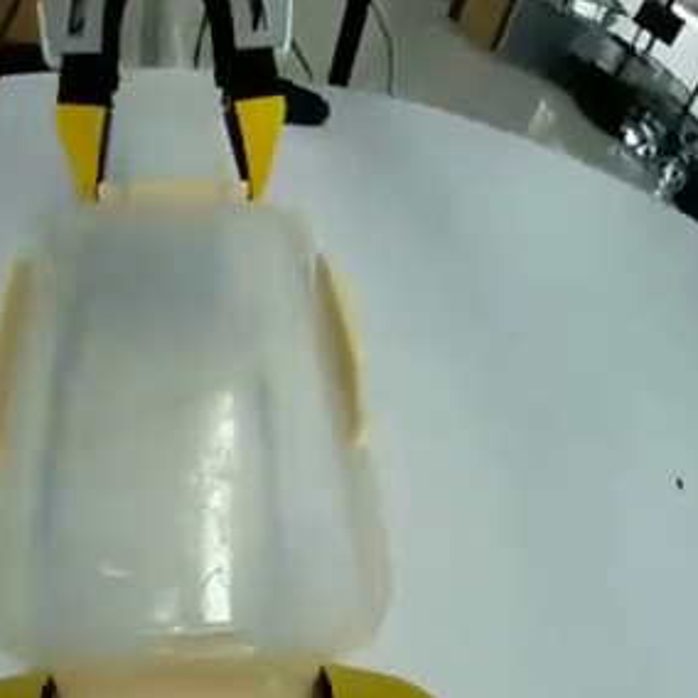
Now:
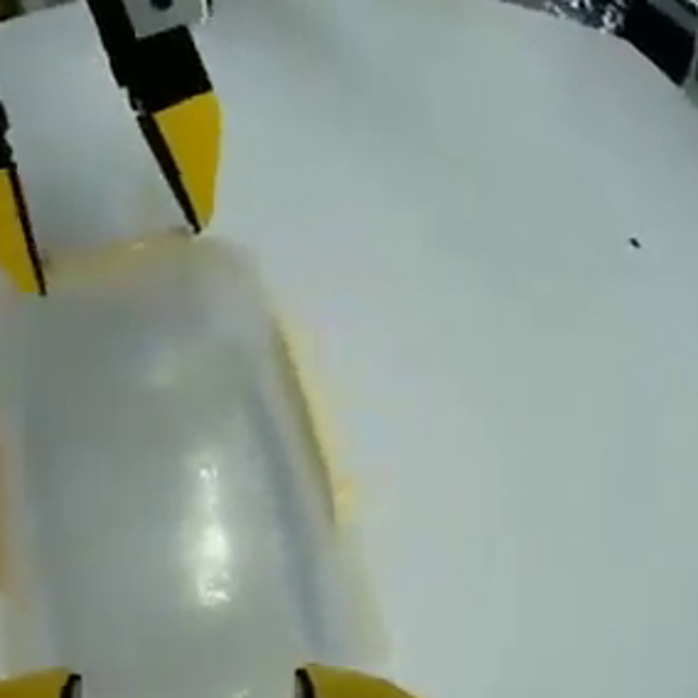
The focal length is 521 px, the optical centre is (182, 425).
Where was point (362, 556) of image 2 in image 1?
out of view
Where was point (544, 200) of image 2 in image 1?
[610, 427]
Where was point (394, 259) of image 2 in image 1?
[464, 487]
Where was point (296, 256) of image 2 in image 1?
[371, 469]
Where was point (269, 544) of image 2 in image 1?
out of view
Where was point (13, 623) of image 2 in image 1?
out of view
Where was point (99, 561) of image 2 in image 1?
out of view
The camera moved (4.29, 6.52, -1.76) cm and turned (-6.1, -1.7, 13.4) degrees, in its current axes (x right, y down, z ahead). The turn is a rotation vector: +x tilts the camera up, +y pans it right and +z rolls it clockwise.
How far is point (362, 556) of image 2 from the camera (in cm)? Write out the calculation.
In image 1: out of view, so can't triangulate
Estimated depth ≈ 21.0 cm
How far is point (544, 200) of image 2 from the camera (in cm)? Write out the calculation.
In image 1: (610, 427)
Lens distortion: too large to triangulate
Estimated depth ≈ 29.2 cm
